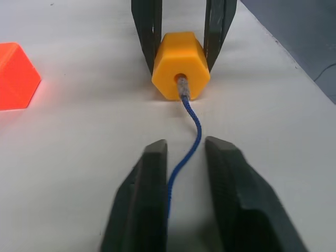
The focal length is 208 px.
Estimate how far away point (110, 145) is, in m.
0.11
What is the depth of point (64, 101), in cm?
13.2
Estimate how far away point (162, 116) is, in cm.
11.8
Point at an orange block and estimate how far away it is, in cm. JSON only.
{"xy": [15, 76], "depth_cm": 12.0}
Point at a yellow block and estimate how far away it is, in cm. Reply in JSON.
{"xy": [181, 73], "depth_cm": 10.8}
